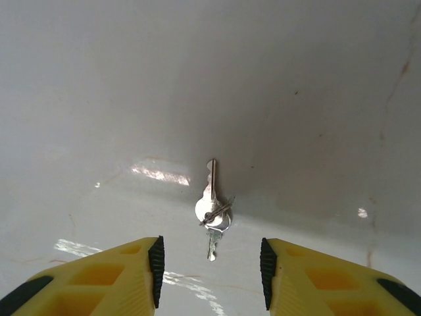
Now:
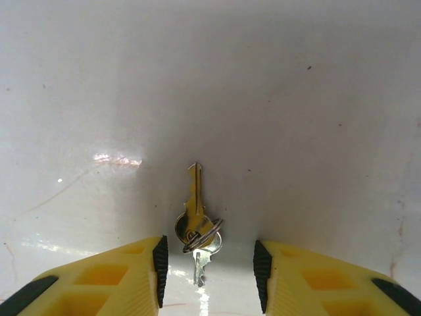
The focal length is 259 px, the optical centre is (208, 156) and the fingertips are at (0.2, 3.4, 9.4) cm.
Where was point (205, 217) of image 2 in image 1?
[218, 202]
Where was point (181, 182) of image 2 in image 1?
[200, 174]
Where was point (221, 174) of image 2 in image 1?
[231, 169]
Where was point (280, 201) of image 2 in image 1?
[276, 193]
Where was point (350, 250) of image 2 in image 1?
[335, 240]
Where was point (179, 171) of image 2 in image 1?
[200, 165]
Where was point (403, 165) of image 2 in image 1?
[372, 169]
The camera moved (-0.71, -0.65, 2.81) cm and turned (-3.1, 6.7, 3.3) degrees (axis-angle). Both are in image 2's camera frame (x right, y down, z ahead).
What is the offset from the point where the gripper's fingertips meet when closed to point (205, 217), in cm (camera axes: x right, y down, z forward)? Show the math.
In image 1: (218, 202)
Lens distortion: small
With the camera's turn undone = (218, 202) rotated by (3.1, -6.7, -3.3) degrees = (190, 188)
Shift in y = 188 - 217 = -29 px
Pixels from centre = 188 - 156 = 32 px
Depth = (focal length * move down - pixels from centre * move ahead) / shift = (259 * (-0.65) - 32 * 2.81) / (-29) = (-168.35 - 89.92) / (-29) = -258.27 / (-29) = 8.9 cm
Right of the camera = (x - centre x) * depth / focal length = (205 - 208) * 8.9 / 259 = -0.1 cm
Down from the camera = (y - centre y) * depth / focal length = (217 - 156) * 8.9 / 259 = 2.1 cm
Offset = (right, down, depth) - fingertips = (-0.1, 2.1, 8.9) - (0.2, 3.4, 9.4) = (-0.3, -1.3, -0.5) cm
Between the fingers? maybe
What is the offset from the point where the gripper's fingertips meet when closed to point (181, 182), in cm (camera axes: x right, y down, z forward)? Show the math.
In image 1: (200, 174)
Lens distortion: small
With the camera's turn undone = (200, 174) rotated by (3.1, -6.7, -3.3) degrees = (170, 161)
Shift in y = 161 - 182 = -21 px
Pixels from centre = 161 - 156 = 5 px
Depth = (focal length * move down - pixels from centre * move ahead) / shift = (259 * (-0.65) - 5 * 2.81) / (-21) = (-168.35 - 14.05) / (-21) = -182.4 / (-21) = 8.7 cm
Right of the camera = (x - centre x) * depth / focal length = (181 - 208) * 8.7 / 259 = -0.9 cm
Down from the camera = (y - centre y) * depth / focal length = (182 - 156) * 8.7 / 259 = 0.9 cm
Offset = (right, down, depth) - fingertips = (-0.9, 0.9, 8.7) - (0.2, 3.4, 9.4) = (-1.1, -2.5, -0.7) cm
Between the fingers? no
